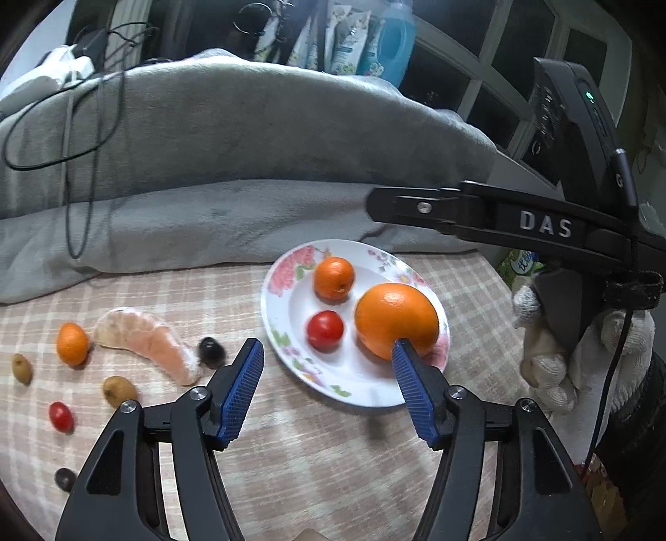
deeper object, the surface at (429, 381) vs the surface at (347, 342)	The surface at (347, 342)
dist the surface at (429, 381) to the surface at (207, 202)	9.3 inches
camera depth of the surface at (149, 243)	8.0 inches
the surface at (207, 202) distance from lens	8.7 inches
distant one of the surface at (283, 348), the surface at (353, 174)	The surface at (353, 174)
